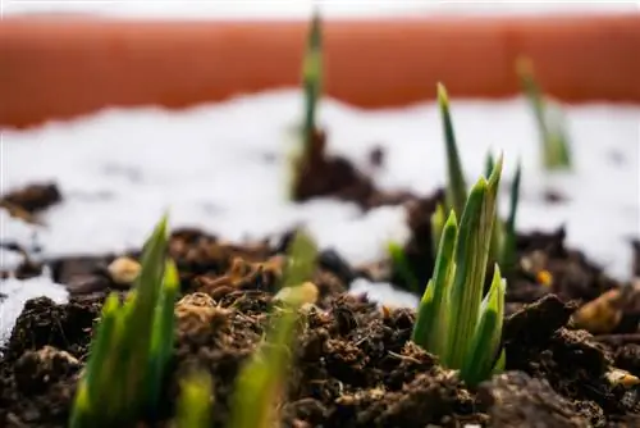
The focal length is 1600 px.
Question: How long is the green sprout located at <464, 288> from one end to the other?
Answer: It measures roughly 6.3 centimetres.

Question: Does a 2 centimetres opening suffice to grasp the green leaf blade located at <471, 265> across its width?
Answer: Yes.

Question: How wide must the gripper open to fit around the green sprout located at <464, 288>?
Answer: It's about 2.1 centimetres across.

Question: Tell me how far into the scene the green sprout located at <464, 288> sits, measured from the camera.
Answer: The camera is 45.2 centimetres from the green sprout located at <464, 288>.

Question: how long is the green leaf blade located at <471, 265> actually, not in the image
Answer: Probably 6.0 centimetres.

Question: Depth estimate for the green leaf blade located at <471, 265>, please.
Answer: Around 45.1 centimetres.

